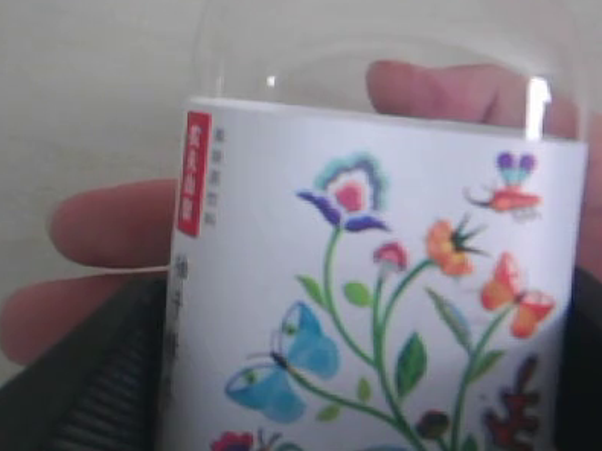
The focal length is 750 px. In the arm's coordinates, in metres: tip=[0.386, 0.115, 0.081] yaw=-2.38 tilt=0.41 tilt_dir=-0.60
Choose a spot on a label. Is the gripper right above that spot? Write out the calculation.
Label: at (380, 288)
Going straight down, the gripper lands at: (356, 332)
Offset right in the picture ≈ 0.005 m
Offset up in the picture ≈ 0.014 m
Picture right, in the arm's axes = (cos(yaw), sin(yaw)) = (cos(-2.38), sin(-2.38)) = (-0.724, -0.690)
Picture up, in the arm's axes = (-sin(yaw), cos(yaw)) = (0.690, -0.724)
Move = offset right × picture right + offset up × picture up = 0.005 × (-0.724, -0.690) + 0.014 × (0.690, -0.724) = (0.006, -0.014) m
Goal = tip + move = (0.386, 0.115) + (0.006, -0.014) = (0.392, 0.101) m
Length of the move = √(0.006² + (-0.014)²) = 0.015 m
Lined up (within 0.02 m)? 0.015 < 0.02, so yes
